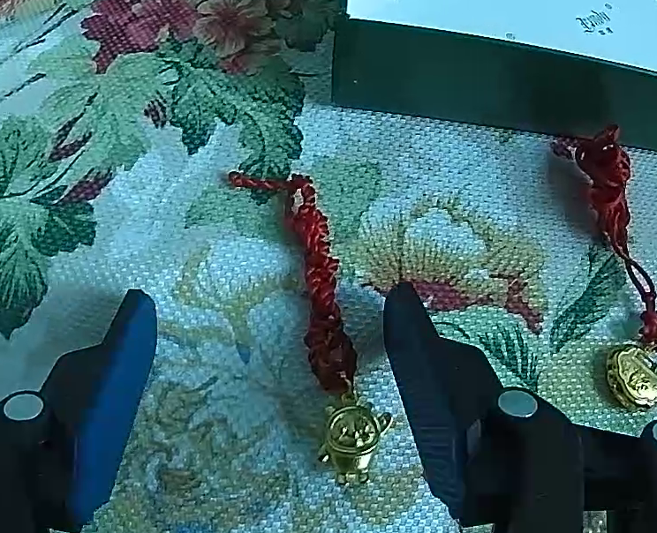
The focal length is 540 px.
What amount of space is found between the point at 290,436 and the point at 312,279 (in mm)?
38

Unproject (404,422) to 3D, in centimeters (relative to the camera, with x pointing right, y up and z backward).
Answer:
(1.8, -3.7, -12.5)

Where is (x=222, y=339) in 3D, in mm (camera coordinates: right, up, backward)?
(-25, -18, -129)

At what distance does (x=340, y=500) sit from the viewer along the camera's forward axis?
117 mm

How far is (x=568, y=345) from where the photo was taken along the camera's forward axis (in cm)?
13.4

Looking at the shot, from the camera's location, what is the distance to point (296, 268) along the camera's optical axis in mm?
137

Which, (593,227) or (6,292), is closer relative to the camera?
(6,292)

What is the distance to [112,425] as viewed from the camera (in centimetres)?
8.4

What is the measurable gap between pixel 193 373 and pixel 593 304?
10.7 centimetres

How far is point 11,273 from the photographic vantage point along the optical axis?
129 mm

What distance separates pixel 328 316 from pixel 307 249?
0.059 feet

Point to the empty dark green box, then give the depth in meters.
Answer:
(618, 97), 0.135 meters

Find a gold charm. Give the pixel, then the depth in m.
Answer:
(327, 312), 0.129 m

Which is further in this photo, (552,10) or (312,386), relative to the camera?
(552,10)

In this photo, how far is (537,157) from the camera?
15.5cm

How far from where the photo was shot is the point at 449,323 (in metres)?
0.134

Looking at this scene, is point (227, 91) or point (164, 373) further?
point (227, 91)

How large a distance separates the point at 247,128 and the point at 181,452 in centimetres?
9.0

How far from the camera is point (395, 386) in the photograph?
5.03 inches
